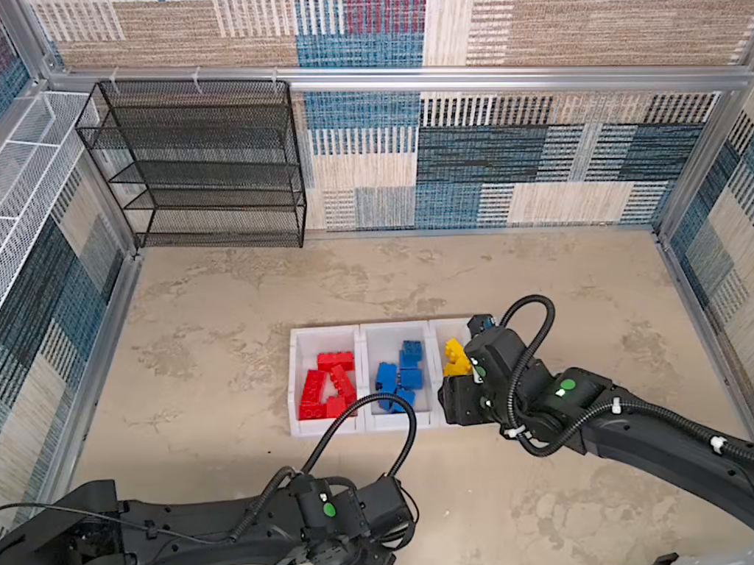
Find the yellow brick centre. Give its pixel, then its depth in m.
(456, 358), 0.983 m
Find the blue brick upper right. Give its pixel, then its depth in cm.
(386, 382), 95.0 cm
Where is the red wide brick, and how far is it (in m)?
(327, 361), 0.994 m
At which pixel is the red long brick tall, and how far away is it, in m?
(311, 407), 0.942 m
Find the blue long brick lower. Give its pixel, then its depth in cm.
(411, 377), 99.5 cm
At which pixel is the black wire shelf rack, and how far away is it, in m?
(190, 163), 1.118 m
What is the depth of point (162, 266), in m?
1.189
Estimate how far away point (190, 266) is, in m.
1.179
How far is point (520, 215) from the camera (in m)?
1.247
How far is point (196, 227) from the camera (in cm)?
123.4
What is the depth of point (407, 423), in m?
0.747
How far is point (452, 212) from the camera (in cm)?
123.4
